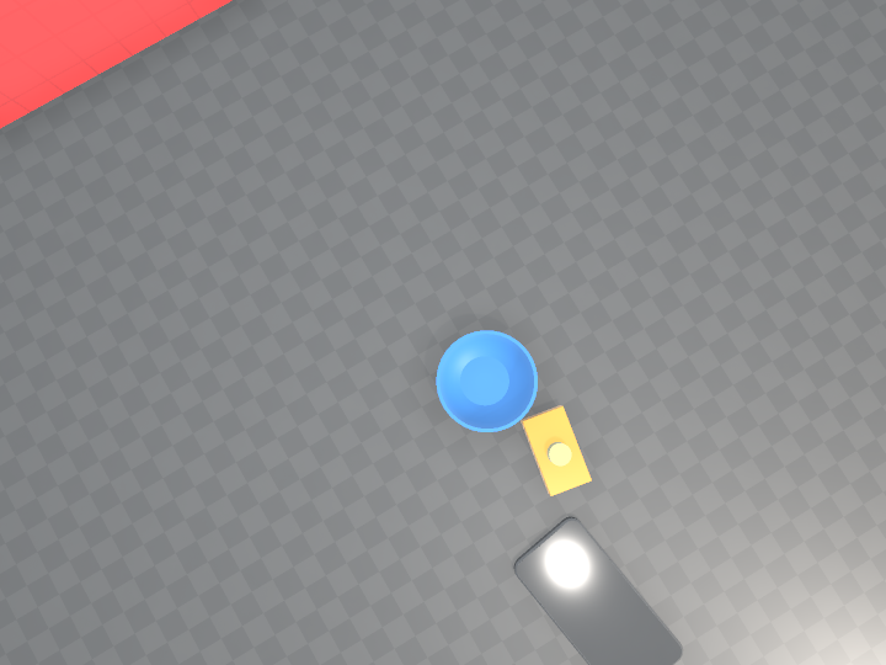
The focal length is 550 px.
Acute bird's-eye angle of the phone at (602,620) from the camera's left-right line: 50°
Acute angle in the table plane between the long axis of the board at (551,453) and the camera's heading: 19°
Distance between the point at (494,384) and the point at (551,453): 7.8 cm
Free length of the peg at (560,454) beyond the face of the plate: 1.0 cm
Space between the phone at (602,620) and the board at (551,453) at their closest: 2.5 cm
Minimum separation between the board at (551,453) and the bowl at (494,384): 1.1 cm
